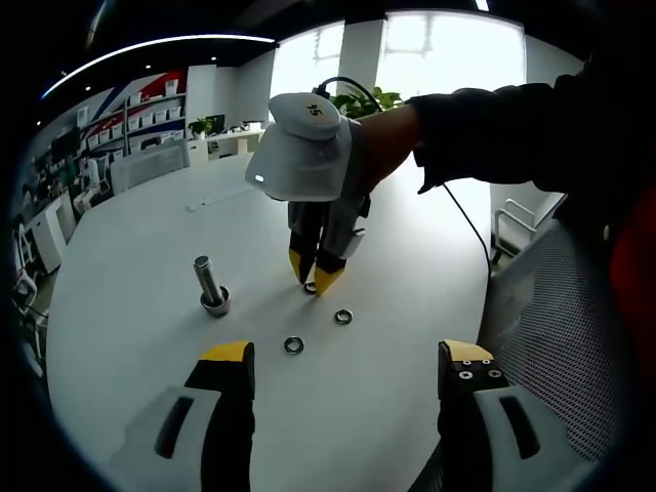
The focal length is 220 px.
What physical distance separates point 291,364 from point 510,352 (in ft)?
0.740

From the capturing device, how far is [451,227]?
462 millimetres

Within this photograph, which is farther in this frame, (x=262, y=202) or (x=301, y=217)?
(x=262, y=202)

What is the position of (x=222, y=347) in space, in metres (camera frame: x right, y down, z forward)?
(-0.060, 0.050, 0.095)

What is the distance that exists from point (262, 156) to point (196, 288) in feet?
0.654

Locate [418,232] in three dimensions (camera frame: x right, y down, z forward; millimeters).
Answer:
(162, -39, 417)

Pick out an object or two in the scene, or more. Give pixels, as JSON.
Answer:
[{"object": "small washer", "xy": [310, 288]}]

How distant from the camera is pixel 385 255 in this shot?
1.101ft

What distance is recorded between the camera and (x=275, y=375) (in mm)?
163

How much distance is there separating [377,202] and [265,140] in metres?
0.437

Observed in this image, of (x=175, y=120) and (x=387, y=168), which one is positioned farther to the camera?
(x=175, y=120)

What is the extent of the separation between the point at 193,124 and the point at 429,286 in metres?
3.267

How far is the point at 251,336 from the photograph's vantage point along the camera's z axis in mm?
193

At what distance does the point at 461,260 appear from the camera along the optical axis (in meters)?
0.344

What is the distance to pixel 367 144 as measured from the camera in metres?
0.163

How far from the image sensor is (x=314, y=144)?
0.114 metres

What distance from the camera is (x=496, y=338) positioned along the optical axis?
19.4cm

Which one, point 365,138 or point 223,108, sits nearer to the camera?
point 365,138
